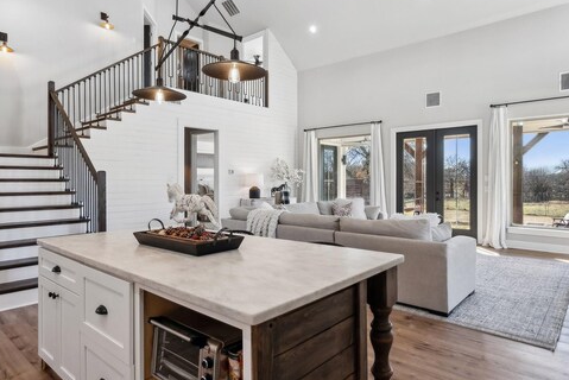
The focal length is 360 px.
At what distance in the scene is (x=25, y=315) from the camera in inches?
141

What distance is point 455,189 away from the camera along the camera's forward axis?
6.90 m

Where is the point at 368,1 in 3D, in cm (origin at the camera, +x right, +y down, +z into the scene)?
(163, -362, 677)

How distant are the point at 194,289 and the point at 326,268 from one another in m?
0.55

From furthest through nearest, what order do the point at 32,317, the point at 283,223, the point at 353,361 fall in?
the point at 283,223 > the point at 32,317 > the point at 353,361

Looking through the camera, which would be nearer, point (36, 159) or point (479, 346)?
point (479, 346)

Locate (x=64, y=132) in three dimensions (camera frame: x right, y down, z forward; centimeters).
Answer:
(-331, -88, 566)

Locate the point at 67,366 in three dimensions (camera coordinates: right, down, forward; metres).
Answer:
(-1.20, 0.98, 2.12)

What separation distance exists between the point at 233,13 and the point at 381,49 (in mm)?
3706

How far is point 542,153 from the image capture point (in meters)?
6.06

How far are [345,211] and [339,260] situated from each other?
157 inches

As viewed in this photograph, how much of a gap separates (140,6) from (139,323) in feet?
25.8

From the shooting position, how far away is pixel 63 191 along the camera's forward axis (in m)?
5.11

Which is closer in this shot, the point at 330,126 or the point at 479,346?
the point at 479,346

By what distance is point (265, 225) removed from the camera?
4.62 metres

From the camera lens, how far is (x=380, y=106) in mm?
7845

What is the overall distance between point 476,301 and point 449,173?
3858mm

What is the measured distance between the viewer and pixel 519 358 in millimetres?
2523

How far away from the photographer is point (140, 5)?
761 cm

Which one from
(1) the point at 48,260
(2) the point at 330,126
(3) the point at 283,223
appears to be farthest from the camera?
(2) the point at 330,126

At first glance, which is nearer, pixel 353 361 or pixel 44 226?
pixel 353 361

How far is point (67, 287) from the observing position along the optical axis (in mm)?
2083

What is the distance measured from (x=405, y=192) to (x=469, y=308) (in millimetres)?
4330
